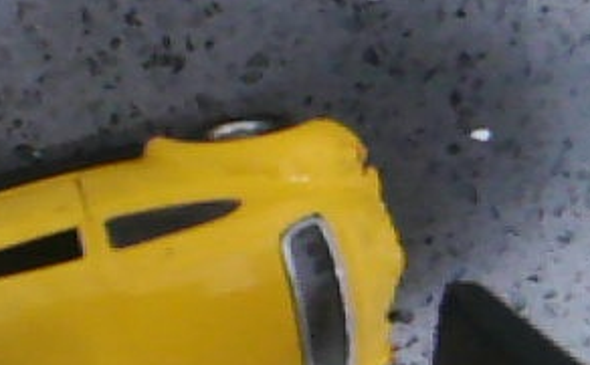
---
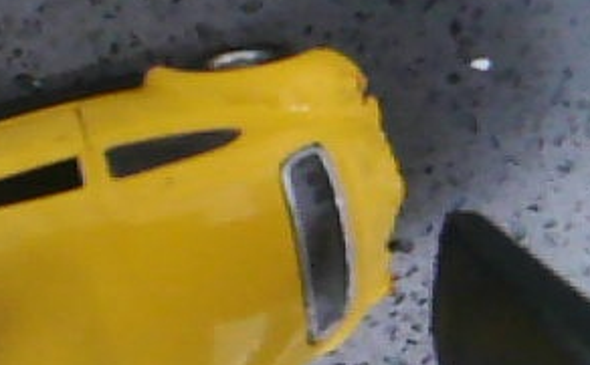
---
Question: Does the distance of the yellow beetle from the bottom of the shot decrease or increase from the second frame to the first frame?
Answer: decrease

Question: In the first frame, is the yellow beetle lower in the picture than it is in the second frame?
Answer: yes

